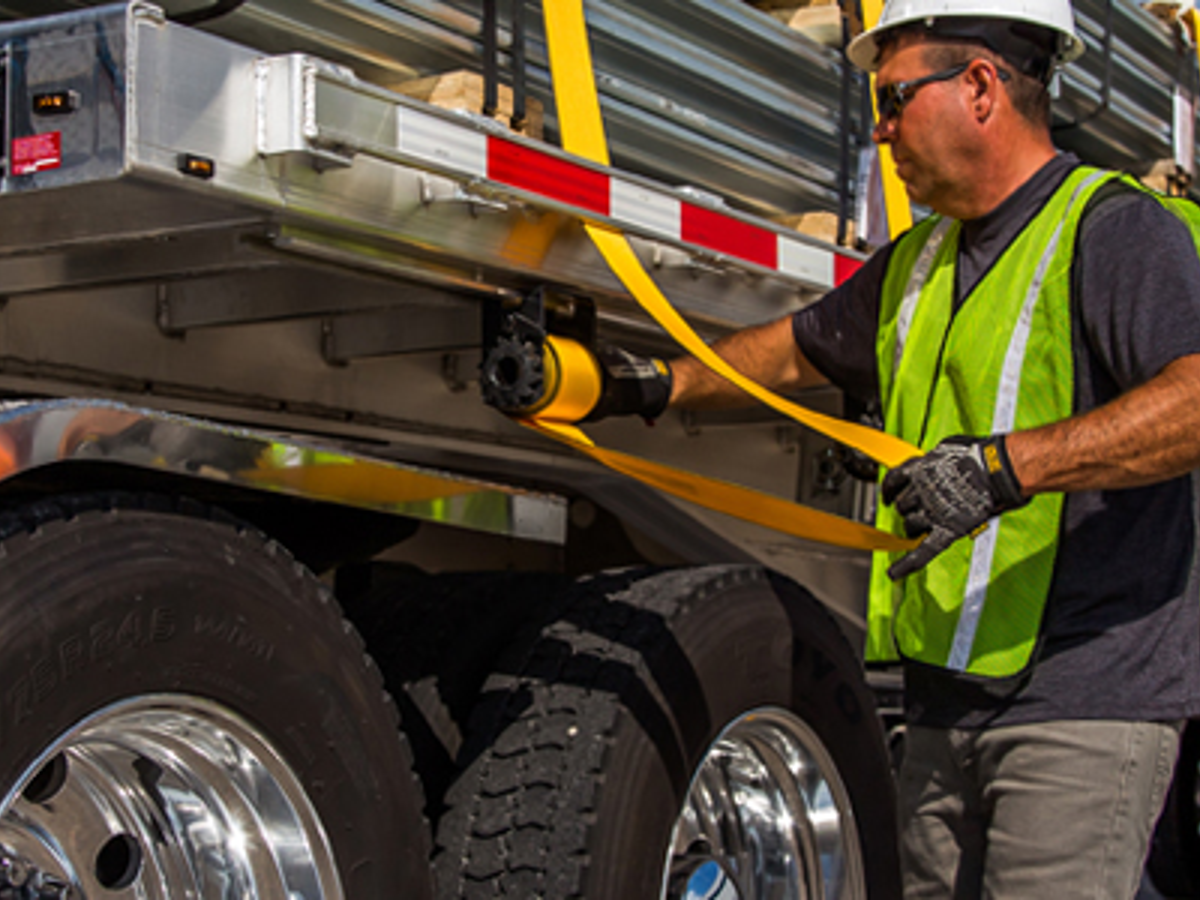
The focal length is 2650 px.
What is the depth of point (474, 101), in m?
3.099
